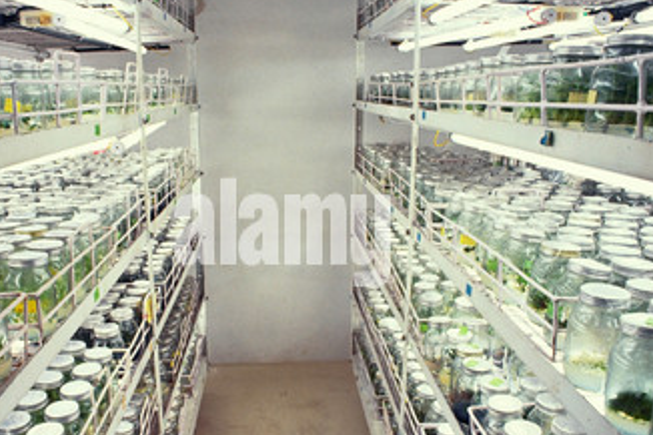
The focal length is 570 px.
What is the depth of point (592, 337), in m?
0.870
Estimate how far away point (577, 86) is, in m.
0.991
